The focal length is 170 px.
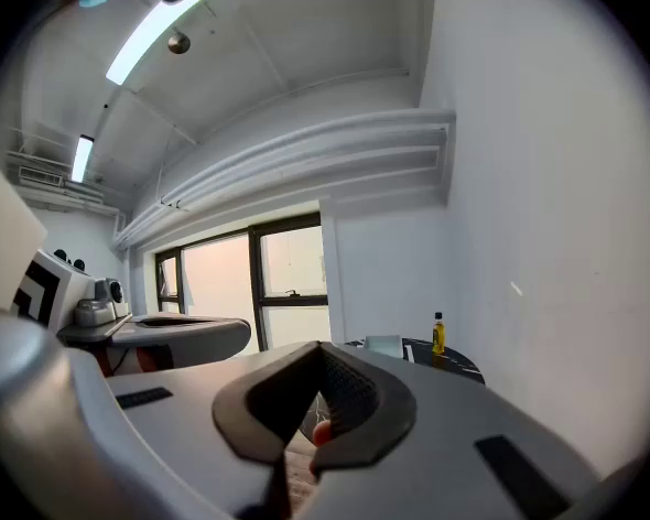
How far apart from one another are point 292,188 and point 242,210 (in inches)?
23.48

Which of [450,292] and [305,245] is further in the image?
[305,245]

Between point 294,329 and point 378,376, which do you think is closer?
point 378,376

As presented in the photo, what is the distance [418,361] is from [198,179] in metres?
1.967

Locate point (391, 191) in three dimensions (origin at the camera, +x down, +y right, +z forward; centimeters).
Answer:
(-57.3, 55.1, 127.6)

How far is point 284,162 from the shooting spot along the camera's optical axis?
1.160 m

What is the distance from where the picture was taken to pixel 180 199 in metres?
1.449

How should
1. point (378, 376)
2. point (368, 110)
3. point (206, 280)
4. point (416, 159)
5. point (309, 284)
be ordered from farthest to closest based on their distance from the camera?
point (206, 280), point (309, 284), point (416, 159), point (368, 110), point (378, 376)

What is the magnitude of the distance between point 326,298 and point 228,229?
1463 mm

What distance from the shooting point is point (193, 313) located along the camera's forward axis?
7.407ft

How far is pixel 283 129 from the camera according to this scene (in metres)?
1.132

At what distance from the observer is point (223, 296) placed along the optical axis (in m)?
2.062

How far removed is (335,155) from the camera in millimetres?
1110

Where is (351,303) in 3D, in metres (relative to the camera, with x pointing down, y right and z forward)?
(0.351, 0.218, 1.308)

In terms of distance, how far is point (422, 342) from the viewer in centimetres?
81.8

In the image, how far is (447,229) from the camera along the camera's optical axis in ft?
3.721

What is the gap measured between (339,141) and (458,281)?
4.420 feet

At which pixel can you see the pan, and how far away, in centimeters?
[383, 345], 68.3 centimeters
